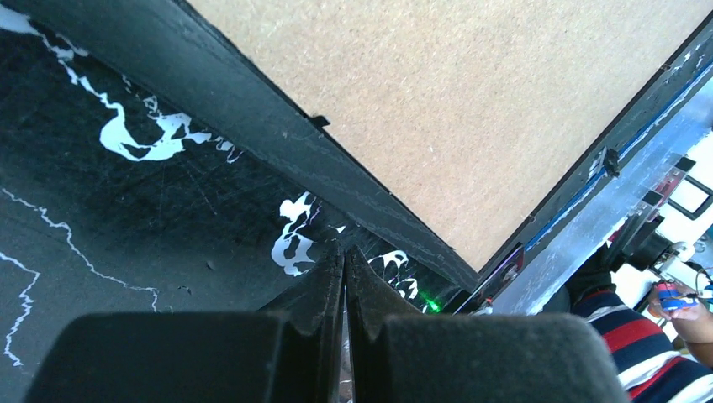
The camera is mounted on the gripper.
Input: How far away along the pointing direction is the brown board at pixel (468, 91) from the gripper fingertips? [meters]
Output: 0.036 m more.
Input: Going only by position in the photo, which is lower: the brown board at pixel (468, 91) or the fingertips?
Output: In the photo, the fingertips appear lower than the brown board at pixel (468, 91).
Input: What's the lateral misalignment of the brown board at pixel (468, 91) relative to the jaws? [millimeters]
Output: It's 46 mm to the right.
